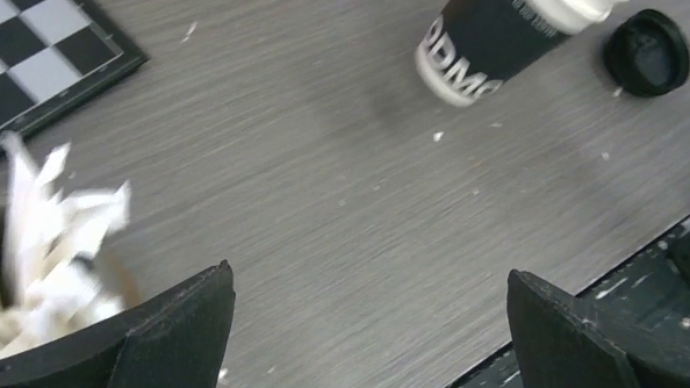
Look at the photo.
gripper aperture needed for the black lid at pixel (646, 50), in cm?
Around 9.5 cm across.
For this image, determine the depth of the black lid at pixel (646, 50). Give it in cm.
53.9 cm or so.
